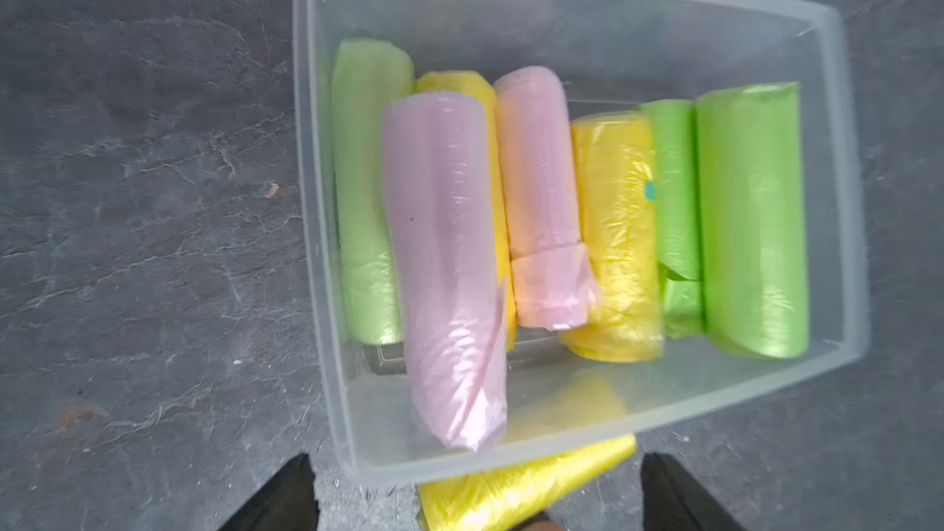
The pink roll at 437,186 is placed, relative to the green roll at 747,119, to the left in this shot.
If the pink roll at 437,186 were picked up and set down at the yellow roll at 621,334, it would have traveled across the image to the right.
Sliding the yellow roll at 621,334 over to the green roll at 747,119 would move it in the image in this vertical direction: up.
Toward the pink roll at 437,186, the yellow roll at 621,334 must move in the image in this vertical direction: up.
